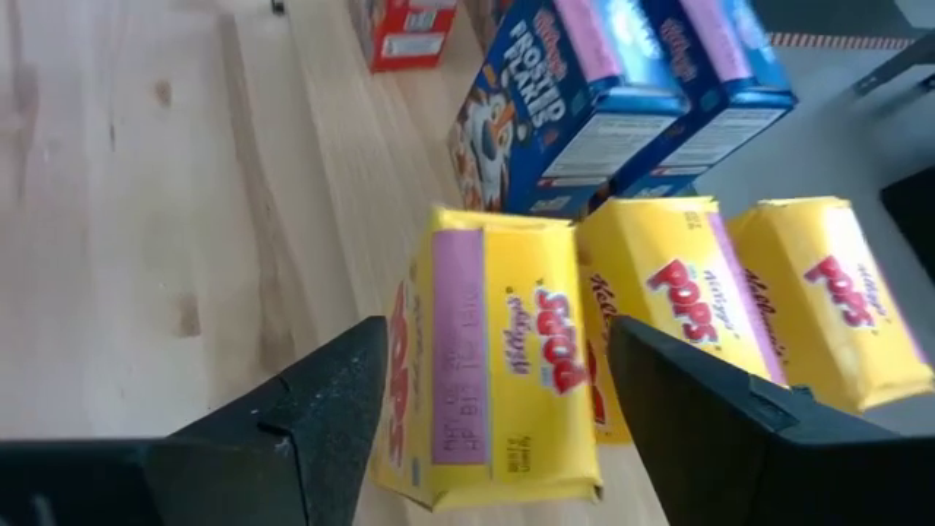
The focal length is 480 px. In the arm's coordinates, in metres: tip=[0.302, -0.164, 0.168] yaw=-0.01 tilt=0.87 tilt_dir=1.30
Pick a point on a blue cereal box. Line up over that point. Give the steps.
Blue cereal box: at (725, 66)
Going straight down, the gripper lands at: (511, 340)
Offset right in the image: about 0.095 m
Offset up in the image: about 0.121 m
Image right, in the arm's axes = (cos(yaw), sin(yaw)) = (cos(-0.01), sin(-0.01)) = (1.000, -0.010)
Image up, in the arm's axes = (-sin(yaw), cos(yaw)) = (0.010, 1.000)
Move = offset right * image right + offset up * image up = 0.095 * (1.000, -0.010) + 0.121 * (0.010, 1.000) = (0.096, 0.120) m
Target = tip + move = (0.302, -0.164) + (0.096, 0.120) = (0.398, -0.044) m
Length of the move = sqrt(0.096^2 + 0.120^2) = 0.154 m
Lined up to begin with (within 0.02 m)? 0.154 >= 0.02, so no
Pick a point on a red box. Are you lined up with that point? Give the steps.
Red box: at (401, 27)
Going straight down, the gripper lands at: (511, 340)
Offset right in the image: about -0.025 m
Offset up in the image: about 0.197 m
Image right, in the arm's axes = (cos(yaw), sin(yaw)) = (cos(-0.01), sin(-0.01)) = (1.000, -0.010)
Image up, in the arm's axes = (-sin(yaw), cos(yaw)) = (0.010, 1.000)
Move = offset right * image right + offset up * image up = -0.025 * (1.000, -0.010) + 0.197 * (0.010, 1.000) = (-0.023, 0.197) m
Target = tip + move = (0.302, -0.164) + (-0.023, 0.197) = (0.279, 0.033) m
Length of the move = sqrt((-0.023)^2 + 0.197^2) = 0.198 m
Lined up (within 0.02 m)? 0.198 >= 0.02, so no
